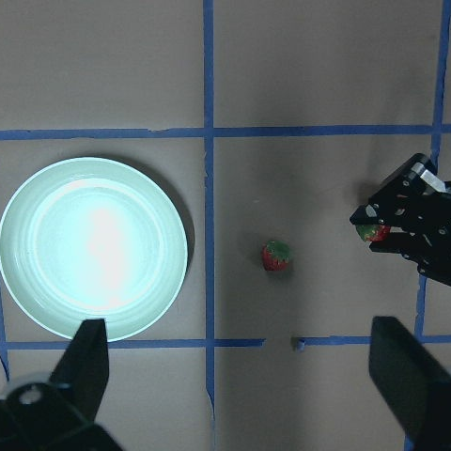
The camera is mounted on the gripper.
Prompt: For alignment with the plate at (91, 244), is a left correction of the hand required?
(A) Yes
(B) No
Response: (A)

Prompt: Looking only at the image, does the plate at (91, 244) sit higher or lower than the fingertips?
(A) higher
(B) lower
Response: (A)

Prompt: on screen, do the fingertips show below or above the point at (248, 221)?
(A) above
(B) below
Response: (B)

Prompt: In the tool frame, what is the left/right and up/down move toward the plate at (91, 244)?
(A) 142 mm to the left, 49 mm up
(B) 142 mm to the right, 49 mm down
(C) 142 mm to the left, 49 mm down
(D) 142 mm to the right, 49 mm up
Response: (C)

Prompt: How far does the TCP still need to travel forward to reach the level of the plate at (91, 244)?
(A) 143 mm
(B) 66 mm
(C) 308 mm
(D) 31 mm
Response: (C)

